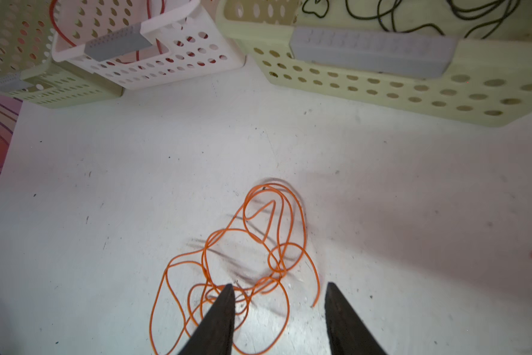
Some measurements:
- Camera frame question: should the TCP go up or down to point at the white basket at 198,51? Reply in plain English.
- Camera frame says up.
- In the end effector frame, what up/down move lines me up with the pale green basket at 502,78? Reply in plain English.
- 84 mm up.
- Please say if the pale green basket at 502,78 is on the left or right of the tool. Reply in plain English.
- For the pale green basket at 502,78, it's right.
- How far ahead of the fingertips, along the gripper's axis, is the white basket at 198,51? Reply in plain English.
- That'd be 179 mm.
